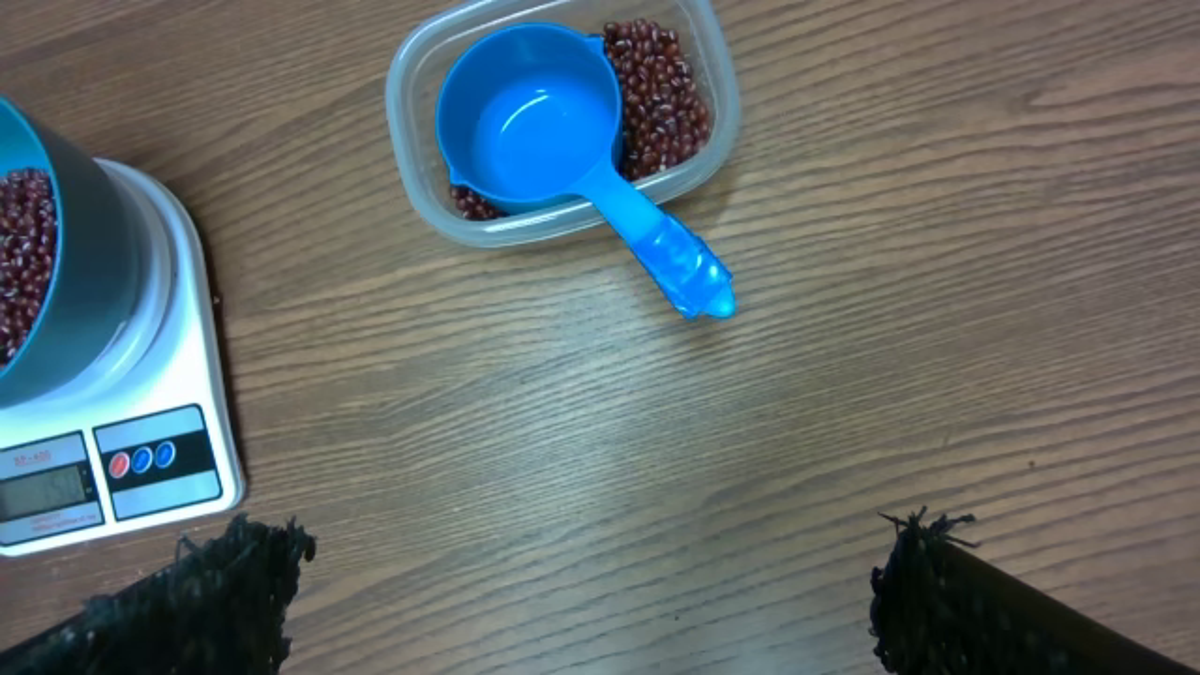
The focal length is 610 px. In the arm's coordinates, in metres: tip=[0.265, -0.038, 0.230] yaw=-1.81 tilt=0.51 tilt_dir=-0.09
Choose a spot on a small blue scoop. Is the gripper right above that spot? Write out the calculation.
Small blue scoop: pixel (531, 90)
Spot straight below the gripper: (632, 432)
Gap right in the image ≈ -0.051 m
Gap up in the image ≈ 0.179 m
Image right, in the arm's axes = (cos(yaw), sin(yaw)) = (cos(-1.81), sin(-1.81)) = (-0.237, -0.972)
Image up, in the arm's axes = (-sin(yaw), cos(yaw)) = (0.972, -0.237)
Move = gap right · image right + gap up · image up = -0.051 · (-0.237, -0.972) + 0.179 · (0.972, -0.237) = (0.186, 0.007) m
Target = tip + move = (0.265, -0.038) + (0.186, 0.007) = (0.451, -0.031) m
Length of the move = √(0.186² + 0.007²) = 0.186 m
Lined up (within 0.02 m)? 0.186 ≥ 0.02, so no
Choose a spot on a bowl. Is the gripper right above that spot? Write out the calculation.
Bowl: pixel (452, 30)
Spot straight below the gripper: (632, 432)
Gap right in the image ≈ -0.084 m
Gap up in the image ≈ 0.195 m
Image right, in the arm's axes = (cos(yaw), sin(yaw)) = (cos(-1.81), sin(-1.81)) = (-0.237, -0.972)
Image up, in the arm's axes = (-sin(yaw), cos(yaw)) = (0.972, -0.237)
Move = gap right · image right + gap up · image up = -0.084 · (-0.237, -0.972) + 0.195 · (0.972, -0.237) = (0.209, 0.035) m
Target = tip + move = (0.265, -0.038) + (0.209, 0.035) = (0.474, -0.003) m
Length of the move = √(0.209² + 0.035²) = 0.212 m
Lined up (within 0.02 m)? 0.212 ≥ 0.02, so no
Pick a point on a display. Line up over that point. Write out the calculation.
Display: pixel (47, 490)
Spot straight below the gripper: (632, 432)
Gap right in the image ≈ -0.335 m
Gap up in the image ≈ -0.036 m
Image right, in the arm's axes = (cos(yaw), sin(yaw)) = (cos(-1.81), sin(-1.81)) = (-0.237, -0.972)
Image up, in the arm's axes = (-sin(yaw), cos(yaw)) = (0.972, -0.237)
Move = gap right · image right + gap up · image up = -0.335 · (-0.237, -0.972) + (-0.036) · (0.972, -0.237) = (0.044, 0.334) m
Target = tip + move = (0.265, -0.038) + (0.044, 0.334) = (0.309, 0.296) m
Length of the move = √(0.044² + 0.334²) = 0.337 m
Lined up already (within 0.02 m)? 0.337 ≥ 0.02, so no
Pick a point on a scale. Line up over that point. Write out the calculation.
Scale: pixel (119, 456)
Spot straight below the gripper: (632, 432)
Gap right in the image ≈ -0.290 m
Gap up in the image ≈ -0.016 m
Image right, in the arm's axes = (cos(yaw), sin(yaw)) = (cos(-1.81), sin(-1.81)) = (-0.237, -0.972)
Image up, in the arm's axes = (-sin(yaw), cos(yaw)) = (0.972, -0.237)
Move = gap right · image right + gap up · image up = -0.290 · (-0.237, -0.972) + (-0.016) · (0.972, -0.237) = (0.053, 0.286) m
Target = tip + move = (0.265, -0.038) + (0.053, 0.286) = (0.318, 0.248) m
Length of the move = √(0.053² + 0.286²) = 0.291 m
Lined up already (within 0.02 m)? 0.291 ≥ 0.02, so no
